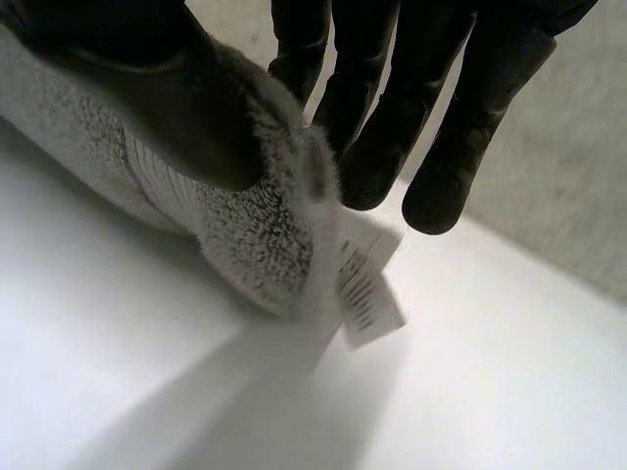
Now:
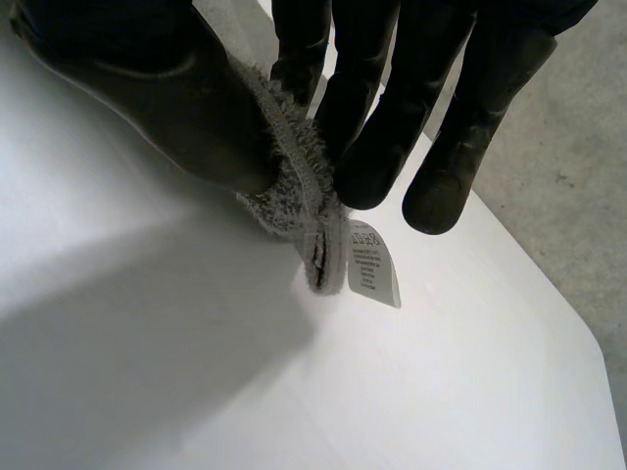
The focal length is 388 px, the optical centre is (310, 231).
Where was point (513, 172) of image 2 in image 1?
[534, 203]
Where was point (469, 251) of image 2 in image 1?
[520, 288]
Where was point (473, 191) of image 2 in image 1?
[501, 229]
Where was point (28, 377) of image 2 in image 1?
out of view
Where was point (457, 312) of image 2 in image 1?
[532, 352]
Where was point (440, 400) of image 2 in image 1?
[552, 448]
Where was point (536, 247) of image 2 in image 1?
[580, 268]
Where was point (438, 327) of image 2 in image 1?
[521, 371]
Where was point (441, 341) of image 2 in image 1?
[529, 384]
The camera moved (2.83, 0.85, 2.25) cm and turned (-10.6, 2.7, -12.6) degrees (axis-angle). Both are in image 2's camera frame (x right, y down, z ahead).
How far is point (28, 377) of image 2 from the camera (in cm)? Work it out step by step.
In image 1: out of view, so can't triangulate
Estimated depth ≈ 12.4 cm
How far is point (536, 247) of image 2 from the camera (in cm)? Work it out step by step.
In image 1: (580, 268)
Lens distortion: small
Without the rotation = (580, 268) rotated by (10.6, -2.7, 12.6) degrees = (544, 250)
Shift in x = 544 - 536 = 8 px, too small to triangulate
Estimated depth ≈ 60.3 cm
